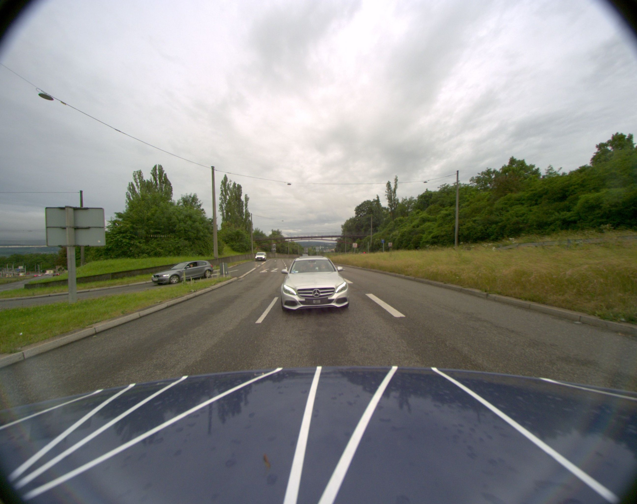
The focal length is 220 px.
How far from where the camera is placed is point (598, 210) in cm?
1876

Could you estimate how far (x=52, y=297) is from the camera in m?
14.6

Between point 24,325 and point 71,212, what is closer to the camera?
point 24,325

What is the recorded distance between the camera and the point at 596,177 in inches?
807

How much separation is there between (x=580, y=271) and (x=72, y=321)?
12.8 m

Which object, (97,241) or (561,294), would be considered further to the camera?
(97,241)

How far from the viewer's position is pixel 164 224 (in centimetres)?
2701

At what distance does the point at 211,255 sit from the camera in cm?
2985

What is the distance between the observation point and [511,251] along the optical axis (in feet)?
33.1

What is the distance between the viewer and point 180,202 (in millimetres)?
36219

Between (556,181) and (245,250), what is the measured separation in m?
51.4

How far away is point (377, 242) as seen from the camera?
59144 mm

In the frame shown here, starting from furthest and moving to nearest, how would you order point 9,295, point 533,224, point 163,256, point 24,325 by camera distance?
point 163,256
point 533,224
point 9,295
point 24,325

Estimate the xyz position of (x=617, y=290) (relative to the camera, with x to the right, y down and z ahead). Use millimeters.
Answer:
(6439, 775, 4834)

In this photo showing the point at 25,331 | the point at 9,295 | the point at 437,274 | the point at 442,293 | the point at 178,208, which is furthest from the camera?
the point at 178,208

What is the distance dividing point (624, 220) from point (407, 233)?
30.0 m

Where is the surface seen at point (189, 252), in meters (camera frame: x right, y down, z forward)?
(-16.36, -0.28, 27.99)

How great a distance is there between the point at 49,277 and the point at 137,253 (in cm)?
715

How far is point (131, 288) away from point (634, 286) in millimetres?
21833

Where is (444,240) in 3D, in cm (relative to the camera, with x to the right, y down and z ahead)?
(2004, -231, 3605)

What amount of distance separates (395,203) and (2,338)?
3030 inches

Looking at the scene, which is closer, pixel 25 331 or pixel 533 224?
pixel 25 331

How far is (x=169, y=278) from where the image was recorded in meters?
14.5
